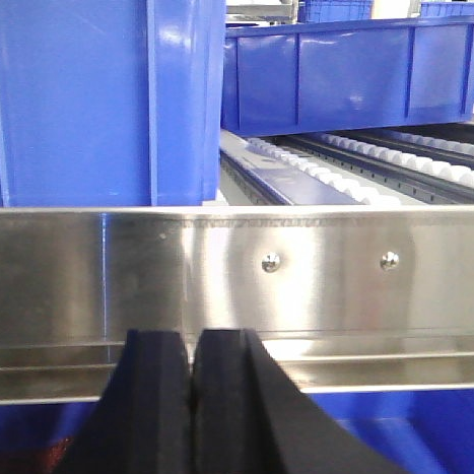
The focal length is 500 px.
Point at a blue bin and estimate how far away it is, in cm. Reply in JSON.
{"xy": [299, 78], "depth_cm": 81.0}
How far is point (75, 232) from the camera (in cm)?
23.1
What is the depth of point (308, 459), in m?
0.066
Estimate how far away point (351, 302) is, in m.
0.250
